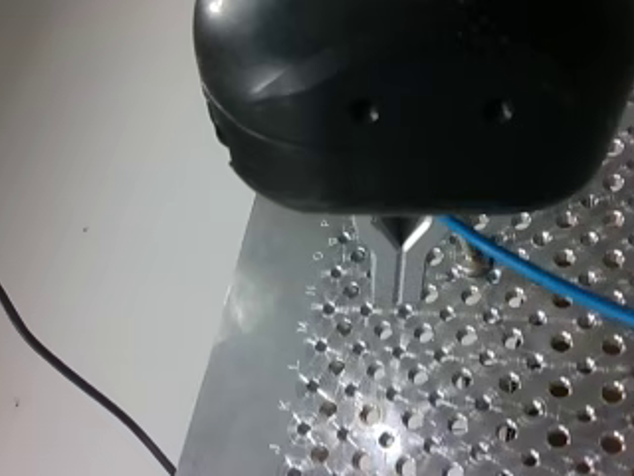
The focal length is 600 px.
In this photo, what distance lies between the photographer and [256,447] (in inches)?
11.28

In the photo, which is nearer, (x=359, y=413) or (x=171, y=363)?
(x=359, y=413)

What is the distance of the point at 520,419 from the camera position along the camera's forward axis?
247 mm

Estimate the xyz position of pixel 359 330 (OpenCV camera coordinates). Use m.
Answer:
(0.021, 0.046, 0.295)

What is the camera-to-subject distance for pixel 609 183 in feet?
0.92

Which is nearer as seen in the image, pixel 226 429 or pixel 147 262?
pixel 226 429

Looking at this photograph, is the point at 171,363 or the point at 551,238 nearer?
the point at 551,238

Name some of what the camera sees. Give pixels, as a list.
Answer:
- thin black wire (22,328)

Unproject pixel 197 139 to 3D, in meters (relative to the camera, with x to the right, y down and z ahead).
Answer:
(-0.282, -0.231, 1.448)

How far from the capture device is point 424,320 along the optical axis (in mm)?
285

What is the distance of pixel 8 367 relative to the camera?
4.101 feet

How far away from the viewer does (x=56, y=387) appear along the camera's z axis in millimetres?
1189

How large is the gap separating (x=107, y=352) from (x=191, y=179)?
417mm

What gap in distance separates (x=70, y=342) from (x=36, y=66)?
0.96m

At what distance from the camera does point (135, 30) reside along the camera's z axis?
1734mm

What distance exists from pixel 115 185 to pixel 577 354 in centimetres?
137.6

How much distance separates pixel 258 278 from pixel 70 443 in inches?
37.25

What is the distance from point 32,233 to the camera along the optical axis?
4.949ft
